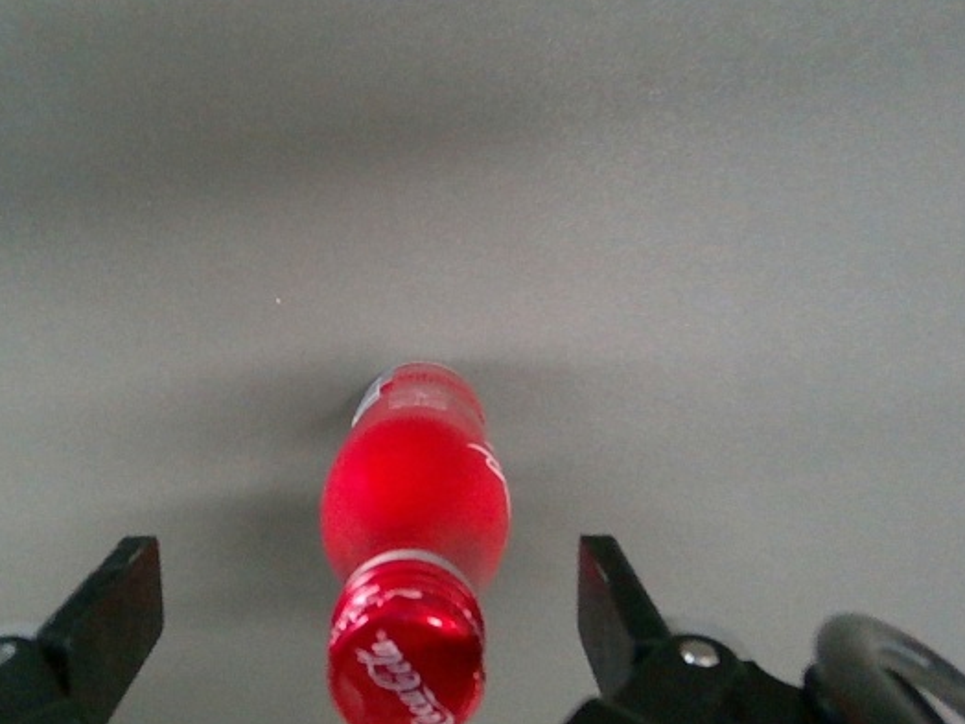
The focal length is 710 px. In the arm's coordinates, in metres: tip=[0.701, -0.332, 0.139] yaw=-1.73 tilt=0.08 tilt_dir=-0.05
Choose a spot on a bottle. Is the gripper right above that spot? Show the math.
Bottle: at (417, 492)
Going straight down, the gripper lands at: (361, 548)
Error right in the picture: about 0.012 m
Error up in the picture: about 0.012 m
Picture right, in the arm's axes = (cos(yaw), sin(yaw)) = (cos(-1.73), sin(-1.73)) = (-0.159, -0.987)
Picture up, in the arm's axes = (-sin(yaw), cos(yaw)) = (0.987, -0.159)
Move = error right * picture right + error up * picture up = 0.012 * (-0.159, -0.987) + 0.012 * (0.987, -0.159) = (0.010, -0.014) m
Target = tip + move = (0.701, -0.332) + (0.010, -0.014) = (0.711, -0.346) m
Distance to move = sqrt(0.010^2 + (-0.014)^2) = 0.017 m
Lined up (within 0.02 m)? 0.017 < 0.02, so yes
